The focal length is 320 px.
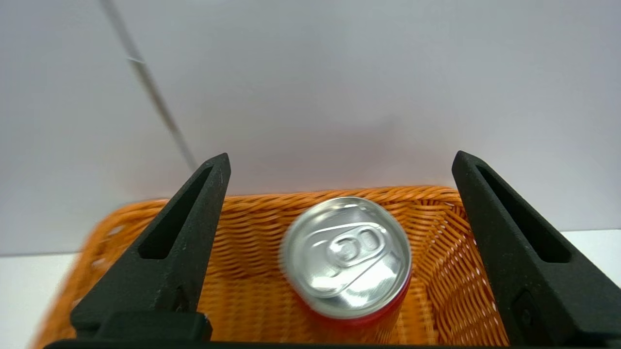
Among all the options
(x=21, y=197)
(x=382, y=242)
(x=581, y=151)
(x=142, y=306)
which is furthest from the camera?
(x=21, y=197)

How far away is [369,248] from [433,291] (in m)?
0.159

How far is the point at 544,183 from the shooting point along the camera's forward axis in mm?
261

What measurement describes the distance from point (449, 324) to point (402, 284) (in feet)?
0.474

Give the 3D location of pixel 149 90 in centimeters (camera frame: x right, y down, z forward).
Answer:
(-9.7, -5.1, 18.6)

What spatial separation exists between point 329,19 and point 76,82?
0.489ft

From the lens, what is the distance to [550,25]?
6.15 inches

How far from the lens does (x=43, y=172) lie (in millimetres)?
243

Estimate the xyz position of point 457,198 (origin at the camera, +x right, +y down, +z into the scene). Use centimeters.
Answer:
(11.3, 1.7, 24.6)

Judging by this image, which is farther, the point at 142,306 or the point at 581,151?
the point at 581,151

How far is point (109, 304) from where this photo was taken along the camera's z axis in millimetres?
65

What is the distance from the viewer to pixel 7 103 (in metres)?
0.192

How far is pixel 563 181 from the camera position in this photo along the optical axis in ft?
0.849

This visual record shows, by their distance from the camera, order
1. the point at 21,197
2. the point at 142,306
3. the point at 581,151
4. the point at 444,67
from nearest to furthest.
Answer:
the point at 142,306 < the point at 444,67 < the point at 581,151 < the point at 21,197

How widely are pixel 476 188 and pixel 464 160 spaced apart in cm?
1.3

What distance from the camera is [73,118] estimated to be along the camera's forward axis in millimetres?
202

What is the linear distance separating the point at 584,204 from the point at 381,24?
0.269 meters

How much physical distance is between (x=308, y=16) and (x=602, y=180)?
0.276m

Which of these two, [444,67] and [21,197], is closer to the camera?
[444,67]

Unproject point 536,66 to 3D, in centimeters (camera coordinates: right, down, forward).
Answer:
(12.4, -6.2, 17.4)

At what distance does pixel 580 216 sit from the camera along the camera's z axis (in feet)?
0.986

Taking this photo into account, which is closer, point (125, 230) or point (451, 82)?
point (451, 82)

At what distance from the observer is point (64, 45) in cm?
16.3
